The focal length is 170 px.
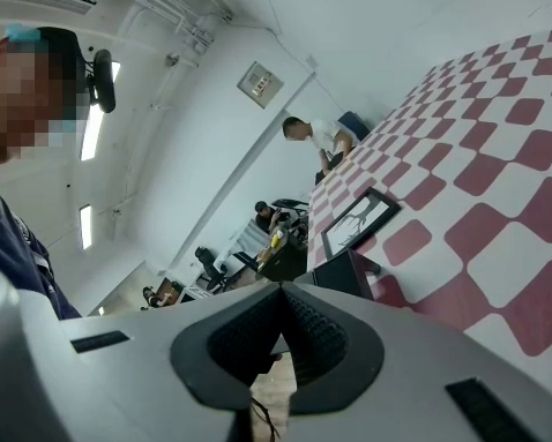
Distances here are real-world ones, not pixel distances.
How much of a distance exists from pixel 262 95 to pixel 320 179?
1.49m

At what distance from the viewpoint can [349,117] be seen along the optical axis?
59.82 inches

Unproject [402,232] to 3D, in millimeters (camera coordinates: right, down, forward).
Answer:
(228, 27, 276)

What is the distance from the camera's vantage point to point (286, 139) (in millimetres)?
1631

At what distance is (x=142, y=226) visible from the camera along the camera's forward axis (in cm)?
373.0

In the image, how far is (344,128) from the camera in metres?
1.46

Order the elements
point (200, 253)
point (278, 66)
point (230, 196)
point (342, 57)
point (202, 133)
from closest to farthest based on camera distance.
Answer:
point (342, 57)
point (278, 66)
point (202, 133)
point (230, 196)
point (200, 253)

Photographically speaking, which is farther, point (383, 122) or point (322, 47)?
point (322, 47)

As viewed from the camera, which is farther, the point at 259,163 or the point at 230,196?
the point at 230,196

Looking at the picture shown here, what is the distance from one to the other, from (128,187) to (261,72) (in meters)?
3.27

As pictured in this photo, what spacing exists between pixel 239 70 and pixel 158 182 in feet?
8.33

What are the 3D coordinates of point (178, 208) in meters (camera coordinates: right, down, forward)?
(-1.958, -0.217, 3.263)

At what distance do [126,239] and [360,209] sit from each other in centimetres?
562.6

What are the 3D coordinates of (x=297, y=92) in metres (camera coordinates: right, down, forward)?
(0.284, -1.738, 1.983)

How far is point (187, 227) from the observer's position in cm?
347.2

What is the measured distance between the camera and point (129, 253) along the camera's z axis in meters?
3.91

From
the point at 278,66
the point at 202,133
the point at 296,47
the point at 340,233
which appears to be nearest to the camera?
the point at 340,233

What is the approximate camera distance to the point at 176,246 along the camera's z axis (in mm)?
3806

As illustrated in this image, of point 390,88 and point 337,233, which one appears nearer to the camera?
point 337,233

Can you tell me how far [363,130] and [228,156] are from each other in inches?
79.25

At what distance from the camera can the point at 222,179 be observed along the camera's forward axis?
2837 millimetres

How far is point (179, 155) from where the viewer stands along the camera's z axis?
8.899 ft

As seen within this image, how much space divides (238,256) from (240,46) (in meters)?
3.26
